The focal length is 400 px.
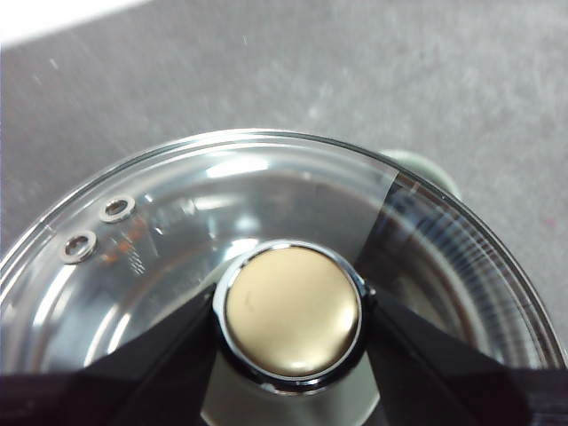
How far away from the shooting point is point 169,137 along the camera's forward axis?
40.0cm

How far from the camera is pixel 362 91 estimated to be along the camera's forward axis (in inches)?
18.37

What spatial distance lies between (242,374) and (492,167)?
408mm

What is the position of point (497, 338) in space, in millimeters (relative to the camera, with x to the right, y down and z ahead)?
(86, 52, 168)

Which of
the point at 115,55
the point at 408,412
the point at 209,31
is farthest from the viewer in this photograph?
the point at 209,31

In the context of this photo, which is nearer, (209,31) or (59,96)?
(59,96)

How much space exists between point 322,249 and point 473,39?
0.544 metres

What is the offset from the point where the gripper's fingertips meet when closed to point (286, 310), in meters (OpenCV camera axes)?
(-0.001, -0.001, -0.026)

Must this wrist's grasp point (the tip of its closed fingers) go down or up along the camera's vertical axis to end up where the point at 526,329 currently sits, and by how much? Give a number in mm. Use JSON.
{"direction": "down", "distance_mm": 20}

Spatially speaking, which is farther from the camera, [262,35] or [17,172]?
[262,35]

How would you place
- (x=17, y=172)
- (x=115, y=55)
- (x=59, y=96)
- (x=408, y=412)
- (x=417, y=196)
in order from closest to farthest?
(x=408, y=412) → (x=417, y=196) → (x=17, y=172) → (x=59, y=96) → (x=115, y=55)

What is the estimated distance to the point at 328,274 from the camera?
113 mm

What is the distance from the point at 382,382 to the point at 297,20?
51.5cm

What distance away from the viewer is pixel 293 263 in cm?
11.4

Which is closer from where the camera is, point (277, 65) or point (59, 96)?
point (59, 96)

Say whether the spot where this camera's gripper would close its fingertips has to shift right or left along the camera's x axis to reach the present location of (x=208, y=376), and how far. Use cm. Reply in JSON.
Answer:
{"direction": "left", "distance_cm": 2.2}

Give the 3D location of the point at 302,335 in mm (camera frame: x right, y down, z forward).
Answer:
(3, 31, 103)

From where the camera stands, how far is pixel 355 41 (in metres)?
0.515

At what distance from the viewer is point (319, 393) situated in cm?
11.4

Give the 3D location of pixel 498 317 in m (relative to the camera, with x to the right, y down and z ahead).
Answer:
(0.087, 0.043, 0.170)

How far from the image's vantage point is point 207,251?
0.703 ft

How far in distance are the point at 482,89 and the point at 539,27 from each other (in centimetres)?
18.6

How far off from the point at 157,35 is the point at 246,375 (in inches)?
18.79

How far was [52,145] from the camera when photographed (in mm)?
381

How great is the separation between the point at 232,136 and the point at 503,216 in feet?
0.998

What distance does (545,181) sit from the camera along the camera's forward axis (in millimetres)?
427

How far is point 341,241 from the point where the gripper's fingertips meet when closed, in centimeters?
8.9
